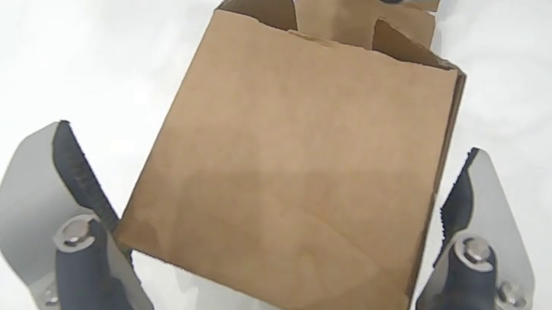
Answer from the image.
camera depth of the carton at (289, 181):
9.9 cm
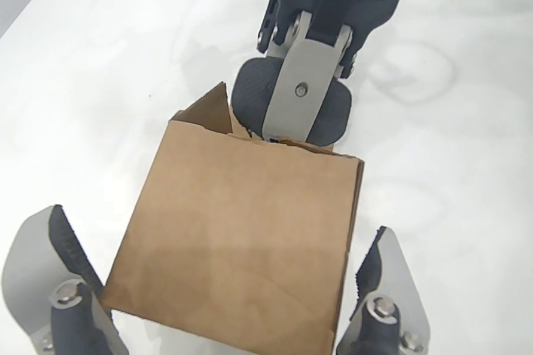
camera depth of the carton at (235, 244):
10.0 cm
